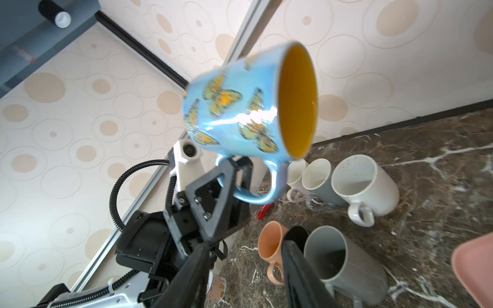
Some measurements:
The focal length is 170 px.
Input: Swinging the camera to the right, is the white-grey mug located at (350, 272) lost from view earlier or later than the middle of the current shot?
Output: later
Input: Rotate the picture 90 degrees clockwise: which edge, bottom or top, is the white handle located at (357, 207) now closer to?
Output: bottom
